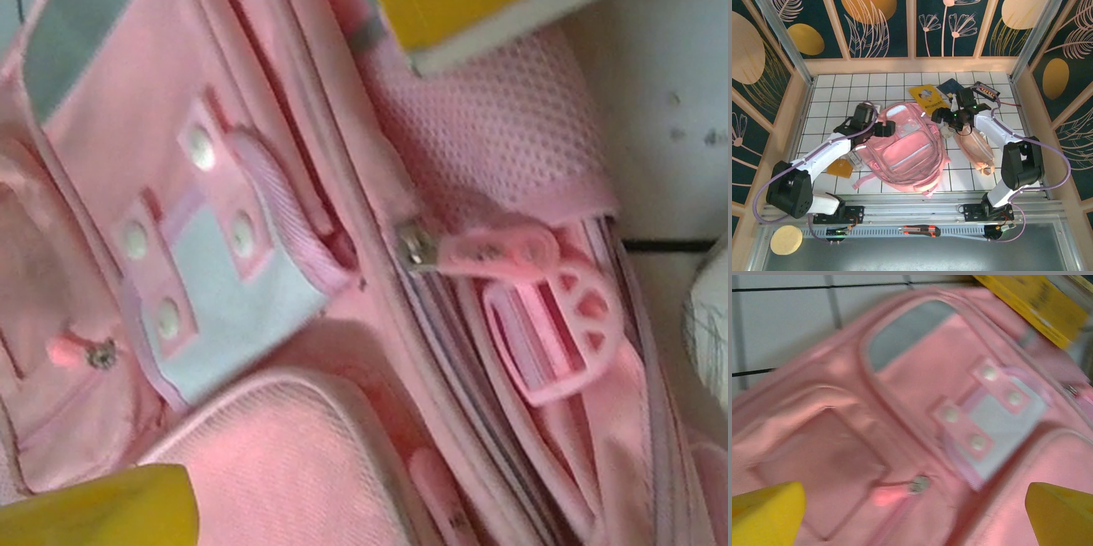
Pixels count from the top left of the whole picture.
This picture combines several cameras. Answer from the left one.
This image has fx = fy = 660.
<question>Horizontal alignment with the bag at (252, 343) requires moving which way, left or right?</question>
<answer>left</answer>
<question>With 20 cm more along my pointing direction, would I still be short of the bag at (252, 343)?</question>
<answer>no</answer>
